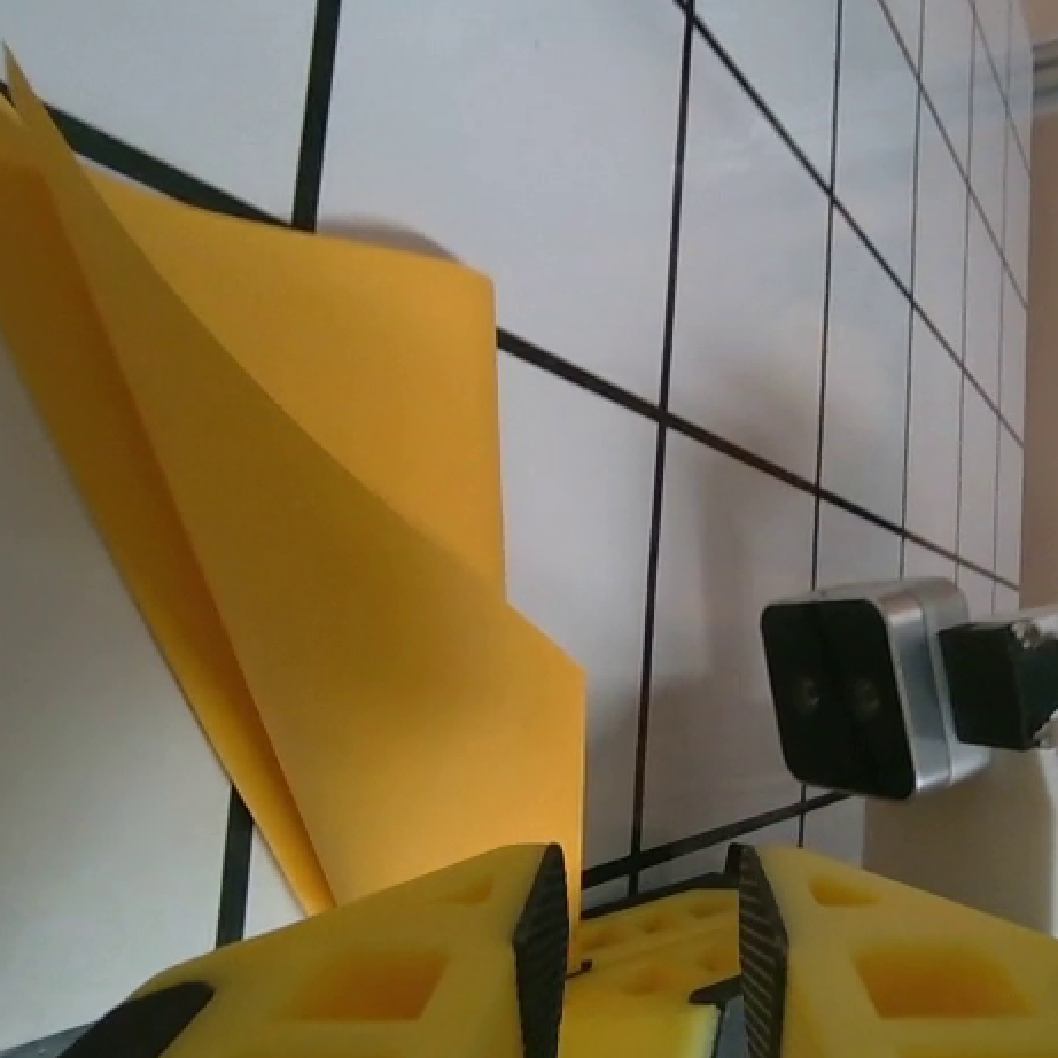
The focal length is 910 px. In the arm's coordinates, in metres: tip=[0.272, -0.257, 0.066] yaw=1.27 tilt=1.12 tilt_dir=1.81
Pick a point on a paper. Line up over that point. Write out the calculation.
Paper: pixel (304, 503)
Where the gripper would land: (294, 816)
Gap right in the picture ≈ -0.004 m
Gap up in the picture ≈ 0.042 m
Picture right, in the arm's axes = (cos(yaw), sin(yaw)) = (cos(1.27), sin(1.27)) = (0.296, 0.955)
Picture up, in the arm's axes = (-sin(yaw), cos(yaw)) = (-0.955, 0.296)
Move = gap right * picture right + gap up * picture up = -0.004 * (0.296, 0.955) + 0.042 * (-0.955, 0.296) = (-0.041, 0.009) m
Goal = tip + move = (0.272, -0.257) + (-0.041, 0.009) = (0.231, -0.248) m
Distance to move = sqrt((-0.041)^2 + 0.009^2) = 0.042 m
Already lined up (within 0.02 m)? 0.042 >= 0.02, so no
